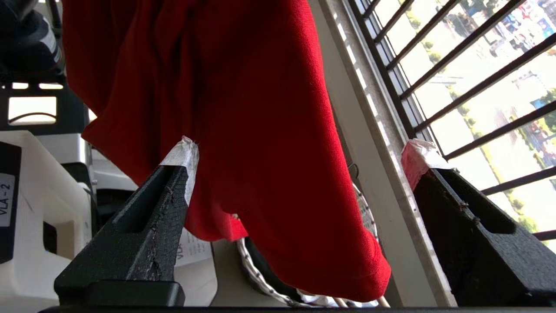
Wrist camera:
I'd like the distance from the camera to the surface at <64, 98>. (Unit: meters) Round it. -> 0.50 meters.
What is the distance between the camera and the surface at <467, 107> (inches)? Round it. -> 31 inches.
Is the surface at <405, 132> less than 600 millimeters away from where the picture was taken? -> Nope.
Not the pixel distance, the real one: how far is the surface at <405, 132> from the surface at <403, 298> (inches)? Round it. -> 22 inches.
